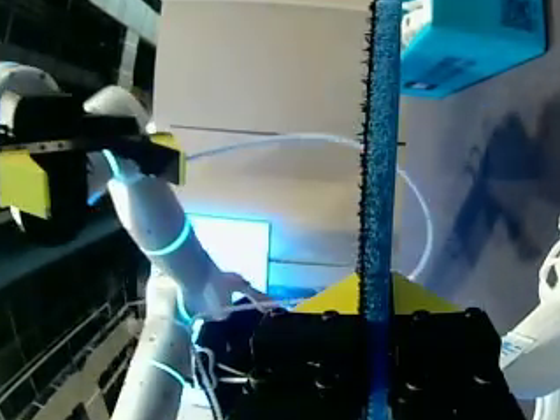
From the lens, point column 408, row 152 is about eighty-six centimetres away.
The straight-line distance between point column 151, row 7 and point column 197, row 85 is four hundred six centimetres.
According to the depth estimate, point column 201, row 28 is one hundred seventy-three centimetres from the camera.
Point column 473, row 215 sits forty-nine centimetres from the camera.
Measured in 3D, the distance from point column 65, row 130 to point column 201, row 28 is one hundred seventy-five centimetres.
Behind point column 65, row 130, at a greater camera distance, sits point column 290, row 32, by one hundred forty-six centimetres.
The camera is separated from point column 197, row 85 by one hundred eighty-six centimetres.
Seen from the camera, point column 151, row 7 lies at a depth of four hundred eighty-one centimetres.
